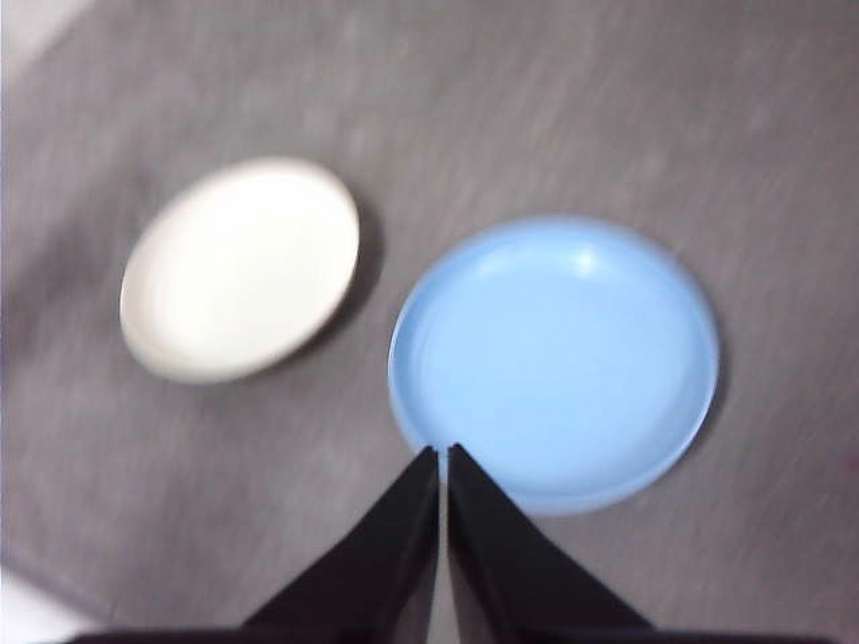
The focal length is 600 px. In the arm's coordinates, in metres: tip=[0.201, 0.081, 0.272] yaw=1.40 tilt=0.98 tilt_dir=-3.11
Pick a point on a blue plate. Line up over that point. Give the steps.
Blue plate: at (553, 360)
Where the gripper would land: (568, 624)
Error right in the image ≈ 0.007 m (measured in the arm's xy plane; from this camera angle, the point appears left of the landing spot)
Error up in the image ≈ 0.152 m
Image right, in the arm's axes = (cos(yaw), sin(yaw)) = (cos(1.40), sin(1.40)) = (0.170, 0.985)
Image up, in the arm's axes = (-sin(yaw), cos(yaw)) = (-0.985, 0.170)
Move = error right × image right + error up × image up = 0.007 × (0.170, 0.985) + 0.152 × (-0.985, 0.170) = (-0.149, 0.033) m
New position = tip + move = (0.201, 0.081) + (-0.149, 0.033) = (0.052, 0.114) m
Length of the move = √((-0.149)² + 0.033²) = 0.153 m
Lined up before the move (within 0.02 m)? 0.153 ≥ 0.02, so no
